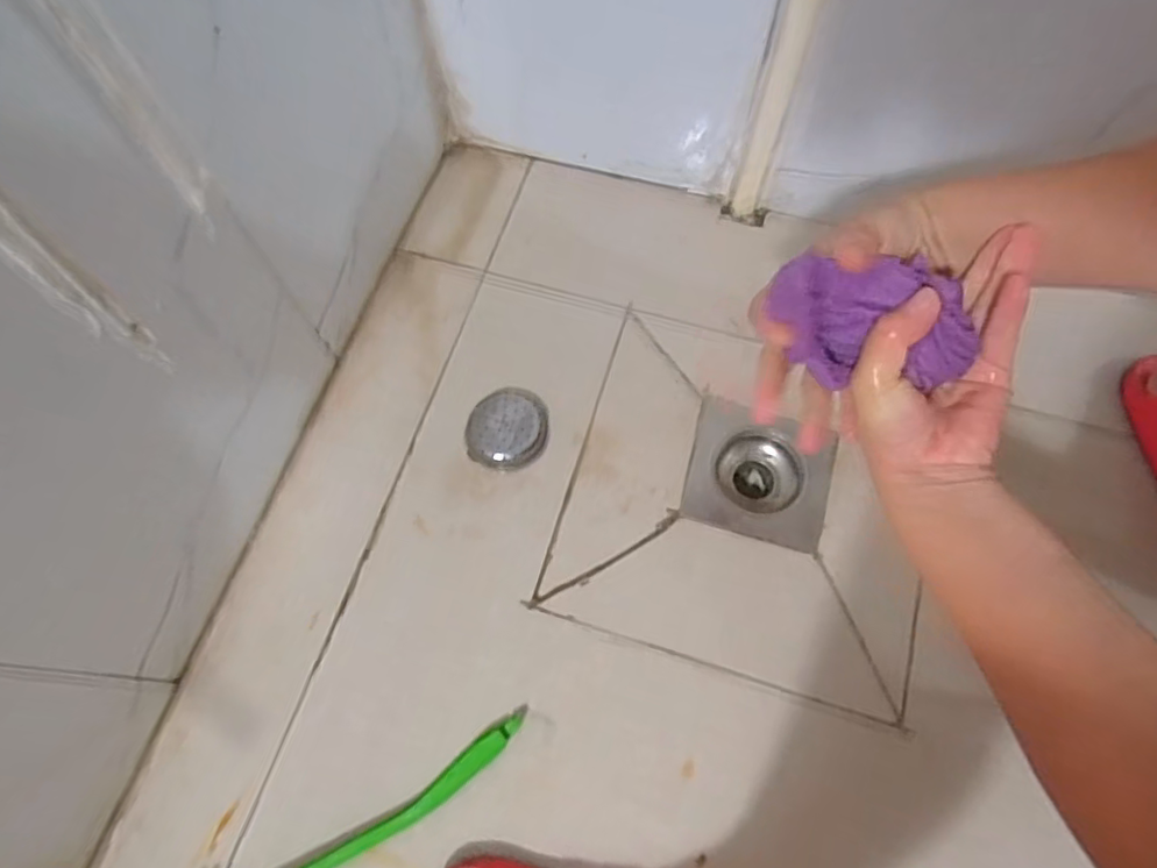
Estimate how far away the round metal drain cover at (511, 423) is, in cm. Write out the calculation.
Opposite edges: (465, 428), (549, 428)
Physical size ≈ 7.6 cm
Size in pixels = 549 - 465 = 84 px
Focal length ≈ 700 px
Distance from the camera = focal length · physical size / size in pixels = 700 · 7.6 / 84 = 63.3 cm
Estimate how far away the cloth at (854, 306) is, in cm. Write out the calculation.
Opposite edges: (768, 317), (972, 321)
Physical size ≈ 11.2 cm
Size in pixels = √((972 - 768)² + (321 - 317)²) = 204 px
Distance from the camera = focal length · physical size / size in pixels = 700 · 11.2 / 204 = 38.4 cm
